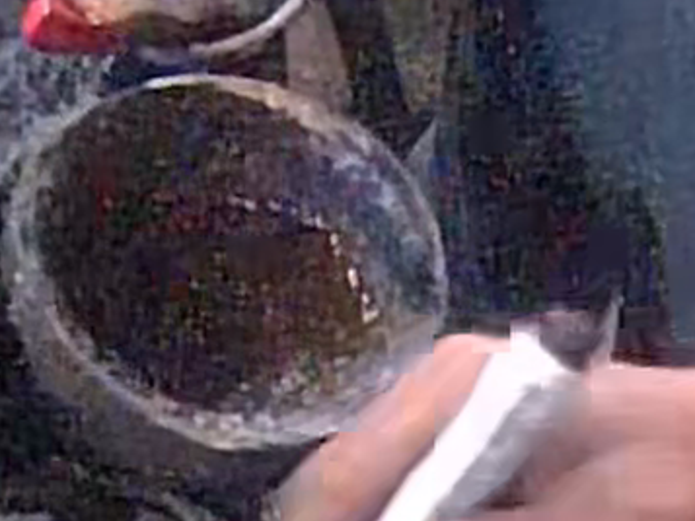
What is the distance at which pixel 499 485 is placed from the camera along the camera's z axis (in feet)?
1.06

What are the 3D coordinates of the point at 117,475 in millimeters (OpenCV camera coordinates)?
(-65, 61, 414)

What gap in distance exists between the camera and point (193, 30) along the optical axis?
475mm

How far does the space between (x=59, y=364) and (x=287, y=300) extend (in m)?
0.08

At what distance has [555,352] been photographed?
1.040 ft

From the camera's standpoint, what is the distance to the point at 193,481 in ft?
1.37

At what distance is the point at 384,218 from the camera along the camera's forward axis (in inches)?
18.35

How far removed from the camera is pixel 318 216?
0.47 meters

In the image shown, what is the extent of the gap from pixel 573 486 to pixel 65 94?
0.688 feet

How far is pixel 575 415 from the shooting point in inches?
12.70

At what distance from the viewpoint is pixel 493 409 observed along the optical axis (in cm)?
32.1

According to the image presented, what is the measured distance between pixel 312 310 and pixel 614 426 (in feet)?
0.52

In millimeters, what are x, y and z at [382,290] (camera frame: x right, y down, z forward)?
(11, 9, 464)

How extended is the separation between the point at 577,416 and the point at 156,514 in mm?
143

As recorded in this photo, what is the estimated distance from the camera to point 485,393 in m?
0.32

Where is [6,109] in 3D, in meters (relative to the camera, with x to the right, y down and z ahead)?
(-0.103, -0.046, 0.443)
